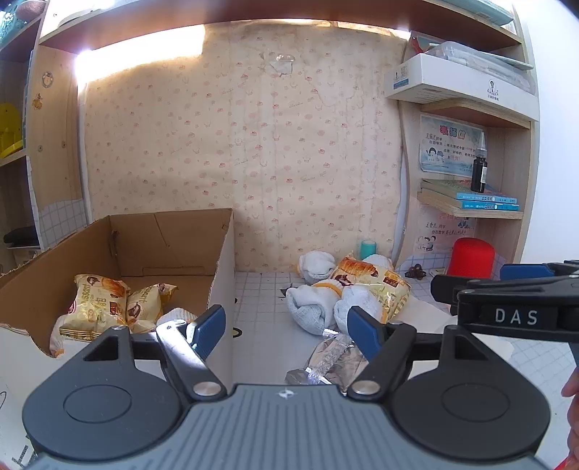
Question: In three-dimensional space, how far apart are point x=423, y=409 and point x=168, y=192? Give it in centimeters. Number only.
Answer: 44.8

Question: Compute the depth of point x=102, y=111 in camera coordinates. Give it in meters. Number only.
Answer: 0.352

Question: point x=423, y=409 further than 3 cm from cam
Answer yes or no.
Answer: Yes.

